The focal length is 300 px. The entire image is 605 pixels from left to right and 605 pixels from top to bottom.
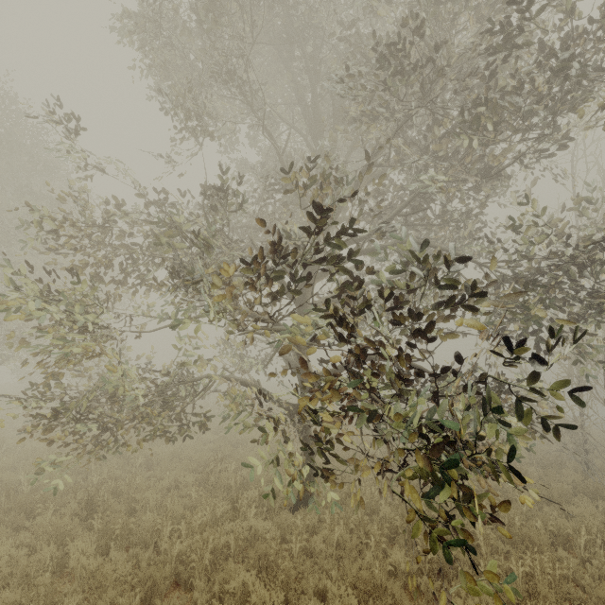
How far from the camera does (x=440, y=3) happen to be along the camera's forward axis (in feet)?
19.1

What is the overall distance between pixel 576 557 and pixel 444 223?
8.16m

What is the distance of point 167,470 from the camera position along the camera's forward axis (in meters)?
9.60

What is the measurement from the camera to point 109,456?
10.6m

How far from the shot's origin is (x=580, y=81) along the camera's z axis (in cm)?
432

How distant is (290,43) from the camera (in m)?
8.53

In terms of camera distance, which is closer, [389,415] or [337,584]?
[389,415]

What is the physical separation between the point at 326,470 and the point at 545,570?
480 centimetres

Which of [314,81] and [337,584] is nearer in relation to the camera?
[337,584]

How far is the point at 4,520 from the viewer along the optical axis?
22.8ft

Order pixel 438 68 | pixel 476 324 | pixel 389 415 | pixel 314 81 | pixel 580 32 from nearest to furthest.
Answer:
pixel 476 324, pixel 389 415, pixel 580 32, pixel 438 68, pixel 314 81

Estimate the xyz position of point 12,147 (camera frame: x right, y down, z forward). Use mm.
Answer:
(-11262, -6008, 11758)

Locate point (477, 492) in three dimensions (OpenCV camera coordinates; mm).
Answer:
(5335, 5766, 9203)

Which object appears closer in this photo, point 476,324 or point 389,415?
point 476,324

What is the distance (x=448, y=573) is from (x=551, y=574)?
172 cm

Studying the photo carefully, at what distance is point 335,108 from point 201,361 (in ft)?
27.1

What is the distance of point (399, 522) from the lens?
6.58 meters

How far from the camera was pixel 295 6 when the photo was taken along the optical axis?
7.79 meters

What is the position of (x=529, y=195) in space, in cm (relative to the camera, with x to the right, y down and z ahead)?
(544, -257, 724)

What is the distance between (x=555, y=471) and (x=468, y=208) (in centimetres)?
1035

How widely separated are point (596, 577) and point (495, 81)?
30.8ft

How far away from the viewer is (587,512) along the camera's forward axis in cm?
743

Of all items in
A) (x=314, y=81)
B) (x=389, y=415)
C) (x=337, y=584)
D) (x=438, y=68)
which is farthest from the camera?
(x=314, y=81)
